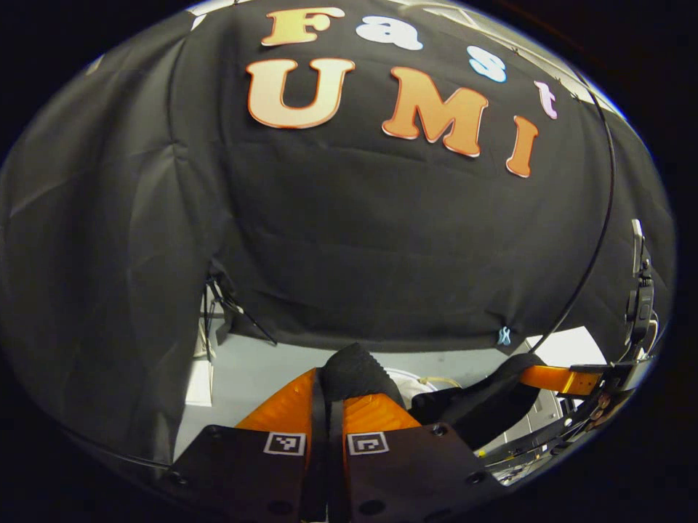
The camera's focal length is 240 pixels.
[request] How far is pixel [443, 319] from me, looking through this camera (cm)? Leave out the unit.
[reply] 113.2
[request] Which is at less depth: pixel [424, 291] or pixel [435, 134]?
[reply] pixel [435, 134]
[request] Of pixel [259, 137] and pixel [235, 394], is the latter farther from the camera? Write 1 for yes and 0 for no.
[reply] 1
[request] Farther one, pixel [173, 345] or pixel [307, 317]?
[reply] pixel [307, 317]
